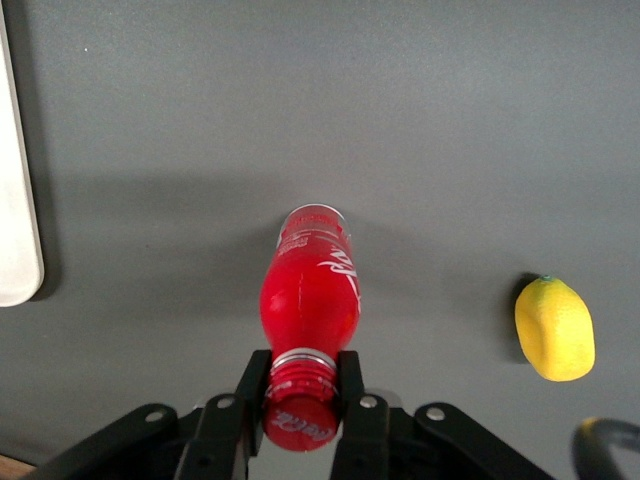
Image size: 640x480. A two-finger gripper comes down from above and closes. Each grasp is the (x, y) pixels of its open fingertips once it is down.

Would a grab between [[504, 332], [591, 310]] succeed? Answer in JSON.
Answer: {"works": true}

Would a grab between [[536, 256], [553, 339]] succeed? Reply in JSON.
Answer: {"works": false, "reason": "finger_hits_object"}

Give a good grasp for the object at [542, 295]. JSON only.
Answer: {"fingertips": [[501, 334], [594, 312]]}

